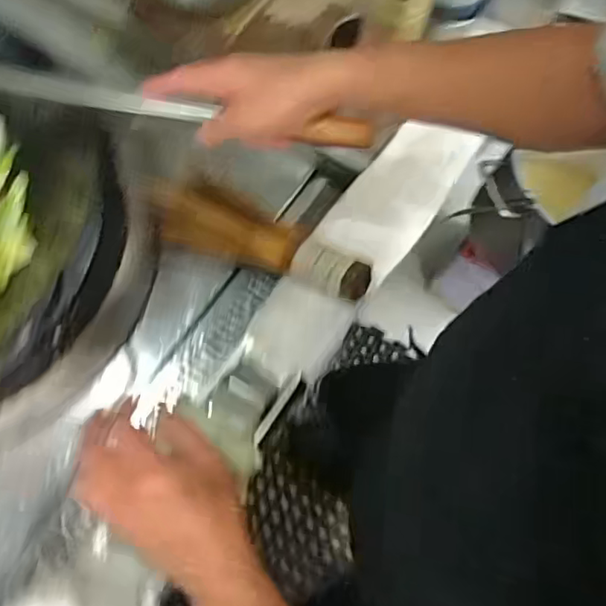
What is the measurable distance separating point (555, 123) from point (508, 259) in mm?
642

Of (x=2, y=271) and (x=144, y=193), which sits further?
(x=144, y=193)

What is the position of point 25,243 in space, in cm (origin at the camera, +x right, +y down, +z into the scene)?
(-28.1, -6.2, 57.8)

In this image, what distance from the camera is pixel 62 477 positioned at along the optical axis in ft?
2.281

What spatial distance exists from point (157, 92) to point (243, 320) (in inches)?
12.88

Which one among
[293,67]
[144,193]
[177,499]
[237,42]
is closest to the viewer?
[177,499]

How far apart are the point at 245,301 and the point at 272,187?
0.569 feet

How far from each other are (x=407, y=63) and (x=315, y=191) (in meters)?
0.349

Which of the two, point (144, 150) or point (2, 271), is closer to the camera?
point (2, 271)

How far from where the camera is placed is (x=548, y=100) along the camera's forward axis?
44.7 centimetres

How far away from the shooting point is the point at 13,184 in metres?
0.608

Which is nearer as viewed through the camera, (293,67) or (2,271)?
(293,67)

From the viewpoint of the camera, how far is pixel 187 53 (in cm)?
79.6

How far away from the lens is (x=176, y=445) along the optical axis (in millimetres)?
433

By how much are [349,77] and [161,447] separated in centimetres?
31.4

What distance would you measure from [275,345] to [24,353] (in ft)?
0.855

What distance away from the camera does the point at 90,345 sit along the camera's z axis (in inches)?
27.94

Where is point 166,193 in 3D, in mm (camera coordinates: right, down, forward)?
(-164, -131, 687)

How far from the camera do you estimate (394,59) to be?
1.470ft

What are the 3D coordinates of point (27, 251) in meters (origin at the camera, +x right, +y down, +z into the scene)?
(-0.278, -0.053, 0.576)

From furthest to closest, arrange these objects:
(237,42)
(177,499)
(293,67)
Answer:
(237,42)
(293,67)
(177,499)

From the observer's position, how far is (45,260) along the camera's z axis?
0.587 meters

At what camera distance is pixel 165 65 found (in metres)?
0.805
